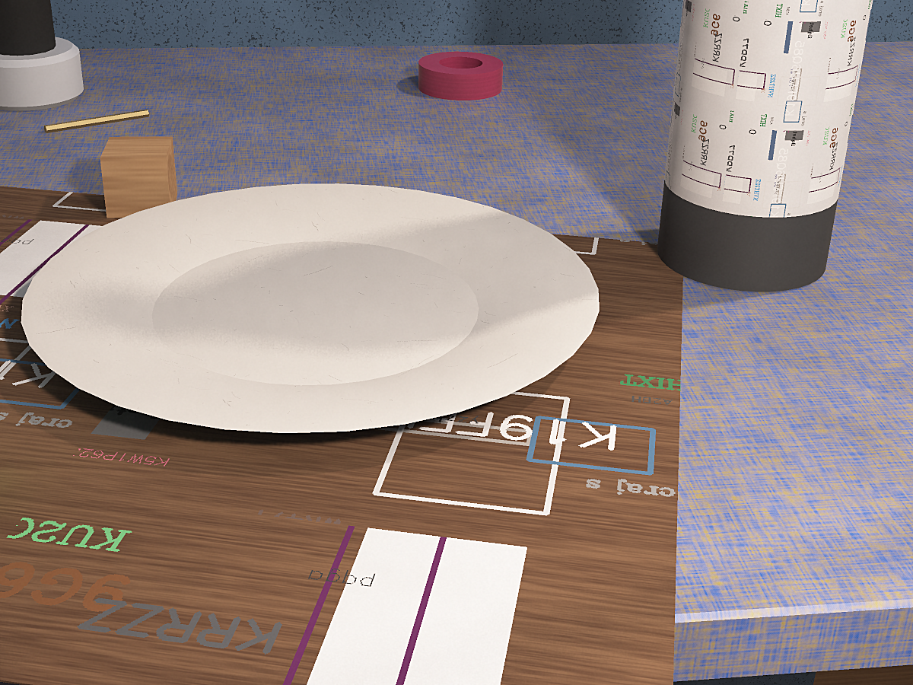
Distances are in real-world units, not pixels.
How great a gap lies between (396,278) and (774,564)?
0.259m

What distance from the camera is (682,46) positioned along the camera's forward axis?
24.21 inches

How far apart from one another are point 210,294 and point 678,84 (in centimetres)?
25.1

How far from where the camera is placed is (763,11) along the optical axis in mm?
570

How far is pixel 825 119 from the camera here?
59.6cm

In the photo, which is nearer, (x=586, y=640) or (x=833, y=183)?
(x=586, y=640)

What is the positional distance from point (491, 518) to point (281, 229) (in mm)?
268

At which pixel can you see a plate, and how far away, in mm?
[310,308], 595 mm

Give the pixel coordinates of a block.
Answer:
[138, 174]

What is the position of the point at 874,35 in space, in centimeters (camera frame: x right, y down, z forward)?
(35.9, -26.3, 108.4)

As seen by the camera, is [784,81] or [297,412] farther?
[784,81]

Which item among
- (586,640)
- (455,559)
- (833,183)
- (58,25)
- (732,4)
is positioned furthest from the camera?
(58,25)

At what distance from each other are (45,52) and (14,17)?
0.101 ft

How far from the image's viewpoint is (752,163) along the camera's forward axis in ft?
1.976

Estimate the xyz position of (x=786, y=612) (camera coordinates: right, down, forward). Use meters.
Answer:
(0.109, 0.089, 0.417)

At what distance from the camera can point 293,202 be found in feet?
2.267

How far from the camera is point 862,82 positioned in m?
0.974

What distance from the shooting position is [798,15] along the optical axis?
1.864ft

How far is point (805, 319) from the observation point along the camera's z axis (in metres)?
0.608
